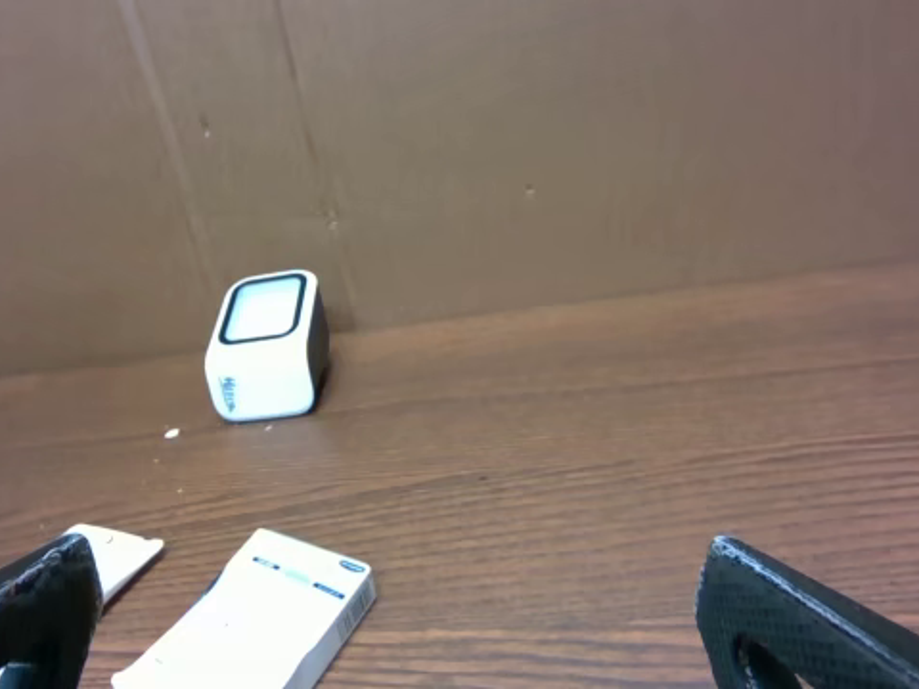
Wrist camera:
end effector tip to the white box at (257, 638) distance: 22.9 centimeters.
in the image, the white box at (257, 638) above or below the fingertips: Below.
